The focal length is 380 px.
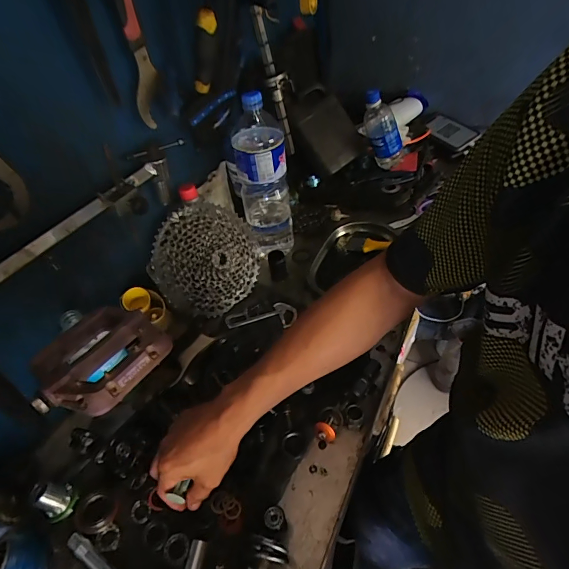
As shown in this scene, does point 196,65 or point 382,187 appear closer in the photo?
point 196,65

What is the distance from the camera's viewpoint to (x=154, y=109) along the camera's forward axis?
595 millimetres

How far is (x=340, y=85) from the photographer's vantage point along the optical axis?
1057 mm

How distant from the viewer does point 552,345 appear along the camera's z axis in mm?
234

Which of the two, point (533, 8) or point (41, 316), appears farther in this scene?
point (533, 8)

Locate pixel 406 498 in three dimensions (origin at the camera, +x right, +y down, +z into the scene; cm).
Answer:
(17.3, 30.3, 54.0)

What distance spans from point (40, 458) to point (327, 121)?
2.701ft

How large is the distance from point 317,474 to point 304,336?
19.2 centimetres

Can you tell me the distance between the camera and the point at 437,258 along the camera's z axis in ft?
1.11

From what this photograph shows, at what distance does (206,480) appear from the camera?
0.43m

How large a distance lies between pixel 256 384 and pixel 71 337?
0.632 ft

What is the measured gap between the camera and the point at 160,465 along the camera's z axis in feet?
1.37

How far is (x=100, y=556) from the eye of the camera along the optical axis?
0.44 m

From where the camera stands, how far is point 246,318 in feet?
2.22

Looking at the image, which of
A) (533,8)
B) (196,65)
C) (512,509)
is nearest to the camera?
(512,509)

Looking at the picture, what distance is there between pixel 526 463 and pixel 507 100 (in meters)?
1.02

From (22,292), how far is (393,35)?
3.467 ft

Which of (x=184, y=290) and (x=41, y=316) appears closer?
(x=41, y=316)

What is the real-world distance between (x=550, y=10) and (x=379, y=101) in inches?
20.18

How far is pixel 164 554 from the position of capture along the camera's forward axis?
44.5cm

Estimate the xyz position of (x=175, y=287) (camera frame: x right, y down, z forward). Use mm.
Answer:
(-182, 5, 634)

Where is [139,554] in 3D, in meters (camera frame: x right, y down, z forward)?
(-0.171, 0.318, 0.450)

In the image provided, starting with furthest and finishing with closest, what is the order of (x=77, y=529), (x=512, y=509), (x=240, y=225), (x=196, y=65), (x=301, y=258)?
1. (x=301, y=258)
2. (x=240, y=225)
3. (x=196, y=65)
4. (x=77, y=529)
5. (x=512, y=509)
